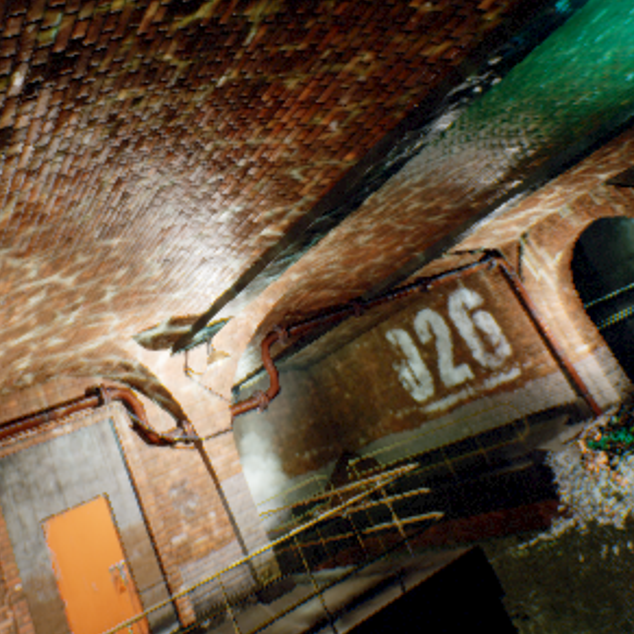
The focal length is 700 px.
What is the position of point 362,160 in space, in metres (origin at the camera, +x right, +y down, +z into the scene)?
(0.44, -1.59, 6.94)

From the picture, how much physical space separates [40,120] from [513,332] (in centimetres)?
1626

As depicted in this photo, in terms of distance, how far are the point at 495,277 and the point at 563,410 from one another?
3.38 metres

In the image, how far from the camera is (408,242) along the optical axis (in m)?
13.0

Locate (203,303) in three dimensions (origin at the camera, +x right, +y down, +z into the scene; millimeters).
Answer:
(-1632, -231, 9892)

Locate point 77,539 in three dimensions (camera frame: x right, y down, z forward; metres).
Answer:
(-3.66, 3.24, 10.89)

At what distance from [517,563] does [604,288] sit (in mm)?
7141

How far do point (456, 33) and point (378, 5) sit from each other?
0.89m

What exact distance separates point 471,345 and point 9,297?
49.2 feet

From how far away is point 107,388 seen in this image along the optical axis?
38.7 feet

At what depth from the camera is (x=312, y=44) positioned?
493 cm

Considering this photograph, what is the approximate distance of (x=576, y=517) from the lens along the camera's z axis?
53.9 feet

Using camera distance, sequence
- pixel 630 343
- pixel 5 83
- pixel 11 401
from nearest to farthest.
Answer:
1. pixel 5 83
2. pixel 11 401
3. pixel 630 343

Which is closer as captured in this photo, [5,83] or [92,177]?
[5,83]

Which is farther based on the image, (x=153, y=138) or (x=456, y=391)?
(x=456, y=391)

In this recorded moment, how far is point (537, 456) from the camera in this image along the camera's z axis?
1654cm

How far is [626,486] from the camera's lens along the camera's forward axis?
609 inches

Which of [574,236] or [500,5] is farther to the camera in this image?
[574,236]

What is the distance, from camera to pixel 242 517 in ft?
40.2

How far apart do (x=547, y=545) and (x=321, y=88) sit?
46.4 feet

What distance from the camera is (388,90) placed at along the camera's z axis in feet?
19.3

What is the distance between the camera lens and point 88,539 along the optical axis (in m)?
11.0

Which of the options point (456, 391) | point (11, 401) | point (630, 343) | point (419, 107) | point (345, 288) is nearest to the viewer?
point (419, 107)
